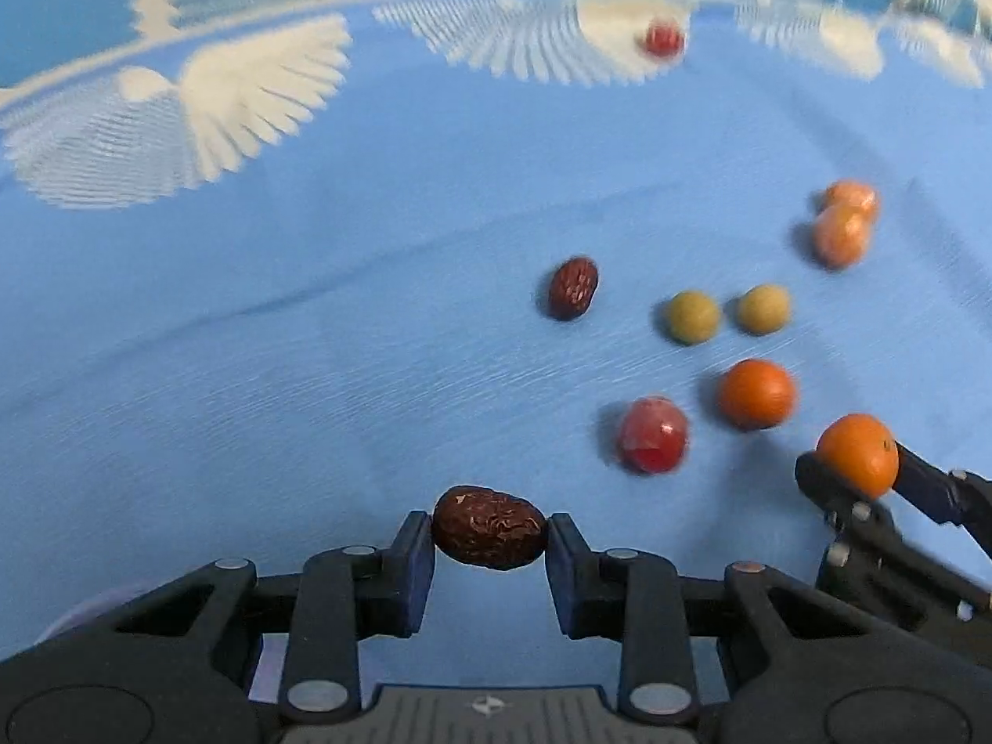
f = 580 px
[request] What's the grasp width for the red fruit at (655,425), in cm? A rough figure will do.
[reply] 3 centimeters
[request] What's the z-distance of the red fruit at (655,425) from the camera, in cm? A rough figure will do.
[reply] 23 centimeters
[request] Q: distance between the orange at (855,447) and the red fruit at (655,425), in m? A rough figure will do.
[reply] 0.08 meters
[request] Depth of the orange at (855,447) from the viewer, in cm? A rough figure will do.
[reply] 19 centimeters
